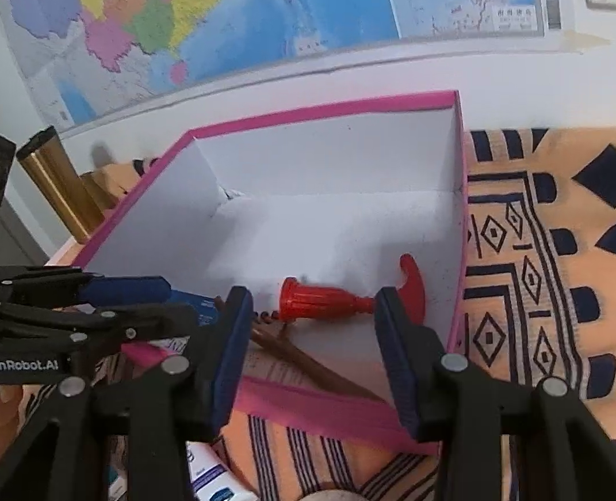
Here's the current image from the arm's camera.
What's the depth to the point at <124, 209>, in centimetres? Digits only.
30.4
Is it the point at <93, 137> or the point at <188, 86> that's closer to the camera?
point at <188, 86>
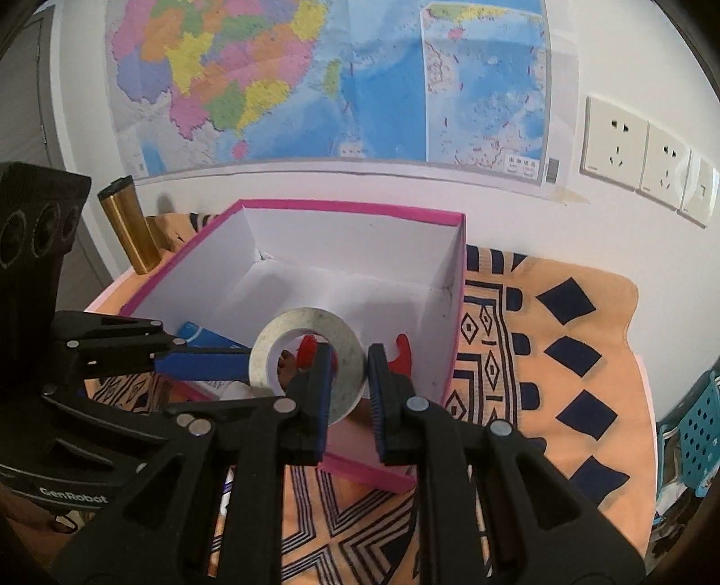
What's the depth to the point at <332, 284>, in centimetres? Digits only.
35.4
Is it the point at <170, 105> or the point at <441, 507> that's closer to the camera?
point at <441, 507>
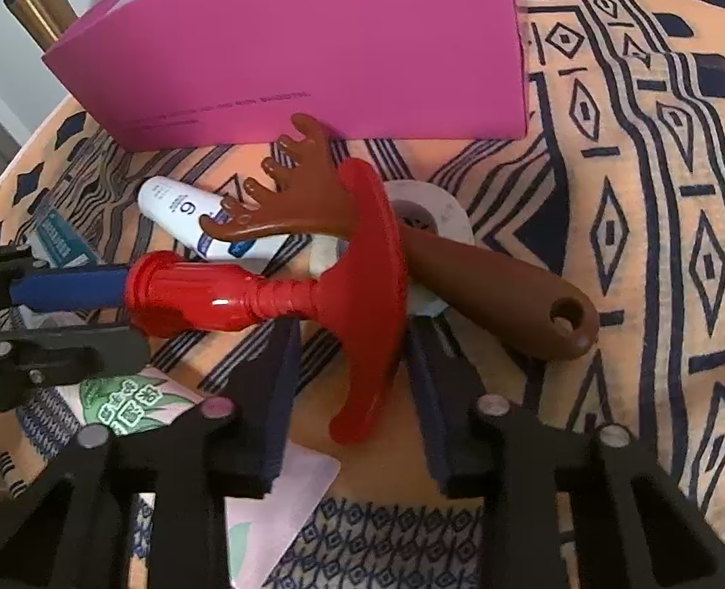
What's the depth to the point at <69, 271>, in centimetres? Digits only.
13.7
Is it the point at <134, 133> or the point at <317, 130> that's closer to the camera?
point at <317, 130>
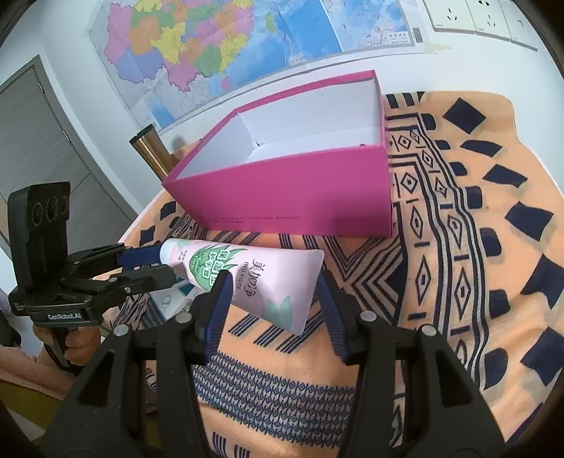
What's the depth to the point at <429, 109>, in centimetres? Digits only.
25.4
Is it the point at <184, 112> or the point at <390, 89> that's closer to the camera?
point at <390, 89>
